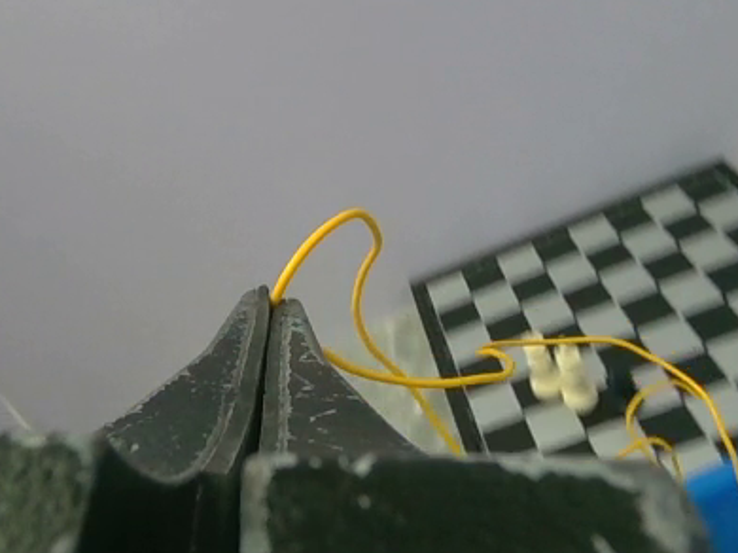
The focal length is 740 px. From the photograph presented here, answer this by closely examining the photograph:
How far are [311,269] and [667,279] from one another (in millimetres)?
310

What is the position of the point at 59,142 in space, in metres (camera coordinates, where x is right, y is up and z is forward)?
(-0.253, 0.109, 0.580)

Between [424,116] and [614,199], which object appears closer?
[424,116]

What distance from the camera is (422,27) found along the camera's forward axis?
1.912 feet

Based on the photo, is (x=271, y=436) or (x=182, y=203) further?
(x=182, y=203)

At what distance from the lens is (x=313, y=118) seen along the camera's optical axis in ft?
2.009

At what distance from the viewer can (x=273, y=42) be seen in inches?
22.28

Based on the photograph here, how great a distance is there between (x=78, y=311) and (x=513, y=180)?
0.426m

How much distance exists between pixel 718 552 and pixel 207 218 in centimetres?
44.9

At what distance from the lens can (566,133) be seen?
26.40 inches

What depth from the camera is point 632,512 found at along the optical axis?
0.112ft

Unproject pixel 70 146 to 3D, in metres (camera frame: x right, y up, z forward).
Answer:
(-0.245, 0.106, 0.585)

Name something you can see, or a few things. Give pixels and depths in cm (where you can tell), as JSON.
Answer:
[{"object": "single yellow cable", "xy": [360, 296]}, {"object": "chessboard", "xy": [687, 313], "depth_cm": 60.2}]

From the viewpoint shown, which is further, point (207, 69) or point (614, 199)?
point (614, 199)

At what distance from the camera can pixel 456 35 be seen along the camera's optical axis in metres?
0.592

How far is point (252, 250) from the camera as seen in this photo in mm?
683

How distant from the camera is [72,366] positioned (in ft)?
2.386

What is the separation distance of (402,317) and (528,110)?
0.233 meters
